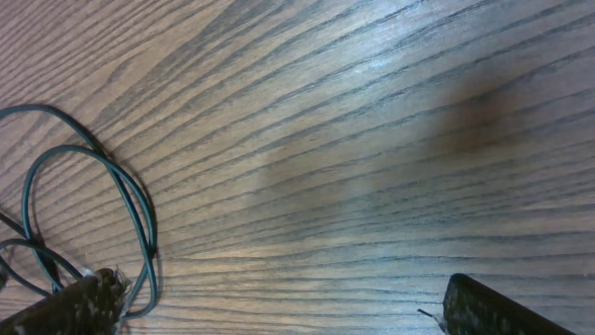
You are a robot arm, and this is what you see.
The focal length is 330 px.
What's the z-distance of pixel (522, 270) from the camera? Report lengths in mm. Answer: ~135 millimetres
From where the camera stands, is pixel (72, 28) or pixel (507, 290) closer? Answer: pixel (507, 290)
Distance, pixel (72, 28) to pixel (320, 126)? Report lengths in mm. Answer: ~160 millimetres
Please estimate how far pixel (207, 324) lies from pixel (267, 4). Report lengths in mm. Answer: ~193 millimetres
